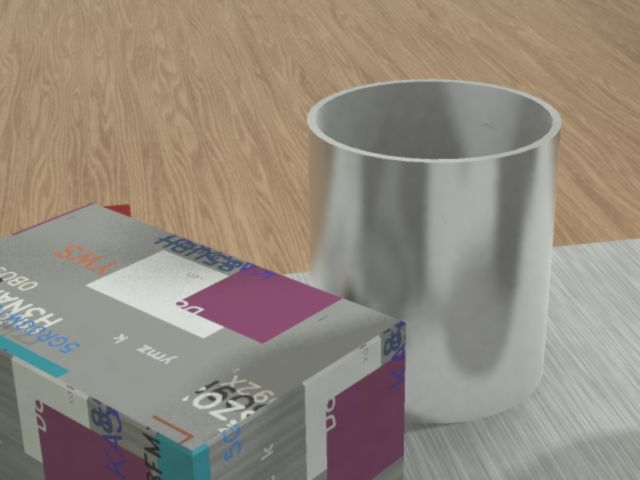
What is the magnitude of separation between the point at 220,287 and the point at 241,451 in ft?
0.214

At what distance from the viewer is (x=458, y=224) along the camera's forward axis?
1.297ft

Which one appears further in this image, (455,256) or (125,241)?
(455,256)

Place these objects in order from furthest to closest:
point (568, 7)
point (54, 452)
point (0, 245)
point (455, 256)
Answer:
1. point (568, 7)
2. point (455, 256)
3. point (0, 245)
4. point (54, 452)

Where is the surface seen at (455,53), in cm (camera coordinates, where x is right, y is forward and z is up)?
(41.7, 363.7, 57.4)

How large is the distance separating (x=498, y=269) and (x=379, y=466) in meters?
0.124

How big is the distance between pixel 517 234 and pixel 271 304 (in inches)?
5.19

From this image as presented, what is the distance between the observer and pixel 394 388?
0.979 feet

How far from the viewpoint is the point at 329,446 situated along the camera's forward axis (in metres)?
0.283

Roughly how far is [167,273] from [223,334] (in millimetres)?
38

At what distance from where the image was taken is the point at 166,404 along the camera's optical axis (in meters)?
0.261

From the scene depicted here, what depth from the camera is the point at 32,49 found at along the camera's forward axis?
12.327 ft

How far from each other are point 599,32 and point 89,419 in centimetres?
375.8

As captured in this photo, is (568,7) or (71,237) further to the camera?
(568,7)

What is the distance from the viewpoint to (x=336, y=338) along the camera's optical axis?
0.940ft

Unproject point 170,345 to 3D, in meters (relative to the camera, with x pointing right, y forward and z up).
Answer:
(-0.036, 0.285, -0.025)

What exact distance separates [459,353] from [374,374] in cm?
13.2

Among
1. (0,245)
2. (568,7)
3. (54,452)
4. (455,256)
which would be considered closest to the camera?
(54,452)

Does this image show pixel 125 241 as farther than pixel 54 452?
Yes

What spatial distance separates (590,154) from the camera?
283.5cm

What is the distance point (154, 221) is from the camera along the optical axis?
8.258ft

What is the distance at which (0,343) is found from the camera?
0.941 feet

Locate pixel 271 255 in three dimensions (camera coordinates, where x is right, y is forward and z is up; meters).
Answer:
(-0.097, 2.356, -0.031)
